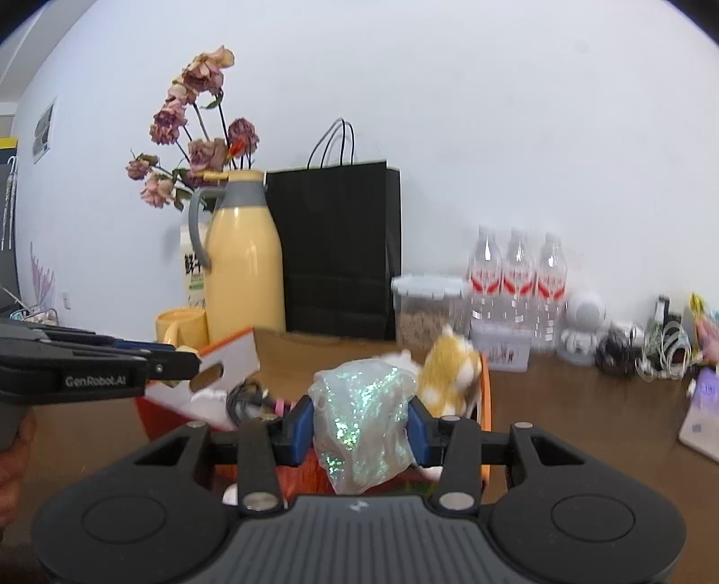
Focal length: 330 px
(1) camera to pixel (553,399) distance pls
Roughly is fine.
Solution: 41 cm.
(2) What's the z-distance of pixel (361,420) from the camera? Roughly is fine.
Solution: 12 cm.
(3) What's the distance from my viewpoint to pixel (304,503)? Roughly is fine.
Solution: 6 cm.
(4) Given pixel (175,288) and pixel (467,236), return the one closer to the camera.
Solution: Pixel (467,236).
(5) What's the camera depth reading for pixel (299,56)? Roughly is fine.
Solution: 59 cm.
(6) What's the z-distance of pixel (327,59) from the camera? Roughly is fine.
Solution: 57 cm.
